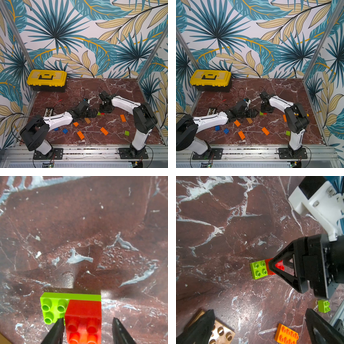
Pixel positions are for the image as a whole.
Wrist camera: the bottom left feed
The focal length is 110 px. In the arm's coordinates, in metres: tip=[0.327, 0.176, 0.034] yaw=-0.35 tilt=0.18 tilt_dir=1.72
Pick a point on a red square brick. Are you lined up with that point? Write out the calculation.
Red square brick: pixel (84, 324)
Where the gripper would land: (88, 323)
Offset right in the image ≈ -0.004 m
Offset up in the image ≈ 0.004 m
Image right, in the arm's axes = (cos(yaw), sin(yaw)) = (cos(-0.35), sin(-0.35)) = (0.939, -0.343)
Image up, in the arm's axes = (-sin(yaw), cos(yaw)) = (0.343, 0.939)
Move = offset right × image right + offset up × image up = -0.004 × (0.939, -0.343) + 0.004 × (0.343, 0.939) = (-0.002, 0.005) m
Target = tip + move = (0.327, 0.176) + (-0.002, 0.005) = (0.325, 0.181) m
Length of the move = √((-0.002)² + 0.005²) = 0.005 m
Lined up (within 0.02 m)? 0.005 < 0.02, so yes
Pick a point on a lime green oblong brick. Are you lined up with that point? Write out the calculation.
Lime green oblong brick: pixel (53, 306)
Where the gripper would land: (88, 323)
Offset right in the image ≈ -0.035 m
Offset up in the image ≈ 0.006 m
Image right, in the arm's axes = (cos(yaw), sin(yaw)) = (cos(-0.35), sin(-0.35)) = (0.939, -0.343)
Image up, in the arm's axes = (-sin(yaw), cos(yaw)) = (0.343, 0.939)
Move = offset right × image right + offset up × image up = -0.035 × (0.939, -0.343) + 0.006 × (0.343, 0.939) = (-0.031, 0.018) m
Target = tip + move = (0.327, 0.176) + (-0.031, 0.018) = (0.296, 0.194) m
Length of the move = √((-0.031)² + 0.018²) = 0.036 m
Lined up (within 0.02 m)? 0.036 ≥ 0.02, so no
